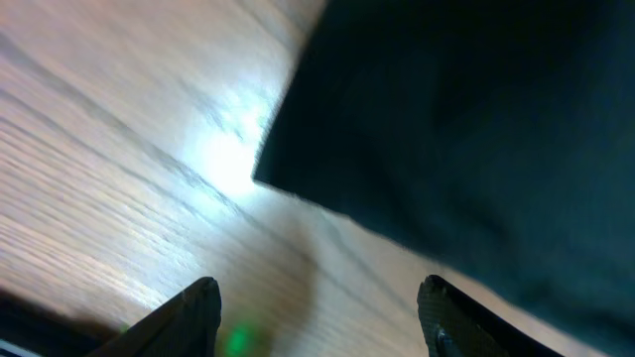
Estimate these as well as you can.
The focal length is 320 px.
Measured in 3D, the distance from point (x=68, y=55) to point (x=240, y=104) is 7.1 cm.
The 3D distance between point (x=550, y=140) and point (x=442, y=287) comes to 9.4 cm.
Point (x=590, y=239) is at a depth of 15.4 cm.
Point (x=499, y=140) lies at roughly 13.6 cm from the camera.
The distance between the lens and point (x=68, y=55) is 12.9 cm.
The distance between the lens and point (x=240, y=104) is 13.4 cm.
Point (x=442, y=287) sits 8.5 cm from the camera.
